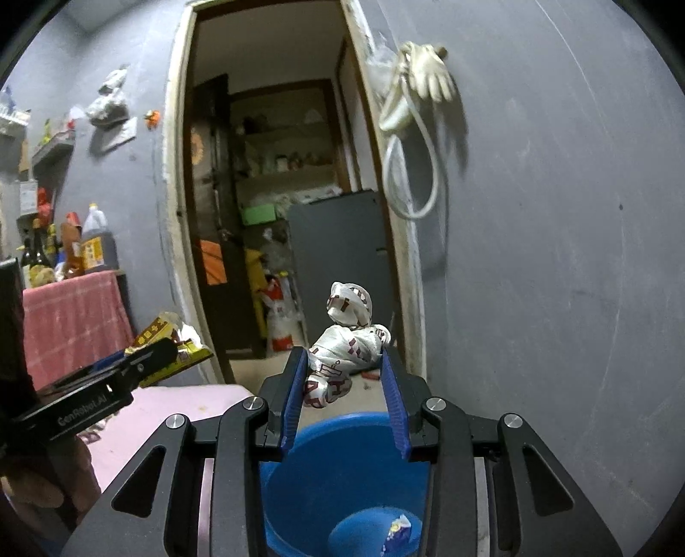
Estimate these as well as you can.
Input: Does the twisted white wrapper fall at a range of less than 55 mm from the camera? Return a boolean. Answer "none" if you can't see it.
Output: false
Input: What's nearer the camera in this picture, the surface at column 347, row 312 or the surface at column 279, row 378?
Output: the surface at column 279, row 378
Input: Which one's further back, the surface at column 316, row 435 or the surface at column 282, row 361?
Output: the surface at column 282, row 361
